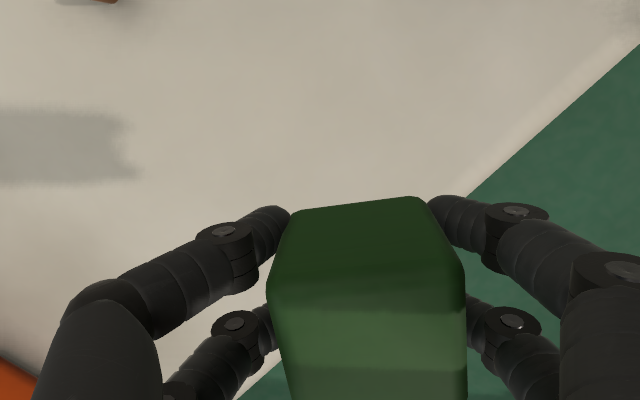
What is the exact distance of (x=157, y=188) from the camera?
290 millimetres

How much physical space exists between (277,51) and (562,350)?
0.760 feet

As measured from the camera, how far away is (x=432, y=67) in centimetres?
24.1

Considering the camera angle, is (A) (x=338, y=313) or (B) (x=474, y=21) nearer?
(A) (x=338, y=313)

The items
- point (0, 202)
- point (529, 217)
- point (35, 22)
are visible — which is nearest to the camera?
point (529, 217)

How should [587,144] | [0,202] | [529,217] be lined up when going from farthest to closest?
1. [587,144]
2. [0,202]
3. [529,217]

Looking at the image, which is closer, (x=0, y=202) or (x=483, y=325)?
(x=483, y=325)

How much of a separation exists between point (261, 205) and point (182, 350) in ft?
0.587

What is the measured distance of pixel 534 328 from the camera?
11.0cm

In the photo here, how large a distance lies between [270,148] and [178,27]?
100 millimetres

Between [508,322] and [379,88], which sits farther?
[379,88]

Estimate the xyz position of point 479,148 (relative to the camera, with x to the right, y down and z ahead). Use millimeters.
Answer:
(113, -36, 258)

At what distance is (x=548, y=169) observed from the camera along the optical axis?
3.598 feet

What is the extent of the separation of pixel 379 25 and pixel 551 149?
1.059 metres

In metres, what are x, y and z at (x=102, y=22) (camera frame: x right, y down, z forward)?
(-0.147, -0.120, 0.246)

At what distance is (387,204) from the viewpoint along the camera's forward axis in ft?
0.392

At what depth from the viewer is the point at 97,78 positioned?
0.261 metres

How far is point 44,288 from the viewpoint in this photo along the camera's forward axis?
0.338m

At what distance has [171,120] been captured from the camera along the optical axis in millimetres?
268

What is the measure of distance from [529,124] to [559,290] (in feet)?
0.693

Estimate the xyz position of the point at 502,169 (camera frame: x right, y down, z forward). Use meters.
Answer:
(0.555, -0.093, 1.108)

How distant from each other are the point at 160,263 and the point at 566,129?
1.237 metres

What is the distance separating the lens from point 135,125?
272 mm
